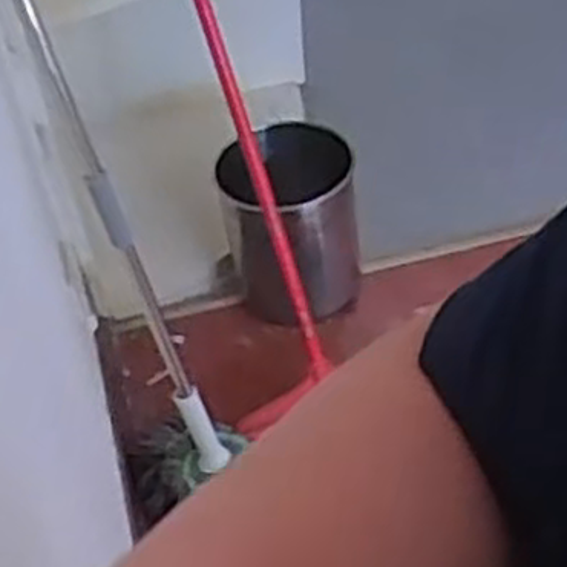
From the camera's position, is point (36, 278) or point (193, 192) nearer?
point (36, 278)

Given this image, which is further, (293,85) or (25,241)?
(293,85)

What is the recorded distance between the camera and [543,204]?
8.035ft

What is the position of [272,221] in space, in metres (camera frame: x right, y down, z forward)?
(-0.017, -0.091, 1.652)

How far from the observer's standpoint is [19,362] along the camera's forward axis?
1.685 meters

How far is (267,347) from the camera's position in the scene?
1.869 metres

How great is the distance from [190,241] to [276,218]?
10.24 inches

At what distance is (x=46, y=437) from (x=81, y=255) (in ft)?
0.959

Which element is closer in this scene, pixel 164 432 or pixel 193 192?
pixel 164 432

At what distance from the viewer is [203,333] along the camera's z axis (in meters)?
1.834

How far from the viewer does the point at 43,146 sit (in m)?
1.526

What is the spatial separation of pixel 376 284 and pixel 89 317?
496mm

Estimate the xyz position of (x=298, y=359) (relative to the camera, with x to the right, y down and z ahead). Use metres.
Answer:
(0.024, 0.127, 1.871)

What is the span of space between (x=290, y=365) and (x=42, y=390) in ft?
1.343

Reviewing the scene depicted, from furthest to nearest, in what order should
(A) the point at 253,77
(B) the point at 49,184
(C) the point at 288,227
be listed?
(A) the point at 253,77, (C) the point at 288,227, (B) the point at 49,184

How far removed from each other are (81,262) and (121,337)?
215 mm

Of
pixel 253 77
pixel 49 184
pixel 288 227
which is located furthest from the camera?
pixel 253 77

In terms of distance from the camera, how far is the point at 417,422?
39.3cm

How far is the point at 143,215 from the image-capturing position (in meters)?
1.811

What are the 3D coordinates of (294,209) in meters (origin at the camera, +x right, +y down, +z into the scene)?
(0.017, -0.111, 1.680)

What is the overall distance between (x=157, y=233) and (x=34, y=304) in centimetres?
27.2

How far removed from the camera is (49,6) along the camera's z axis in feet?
4.823

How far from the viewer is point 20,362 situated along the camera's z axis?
1.686 meters
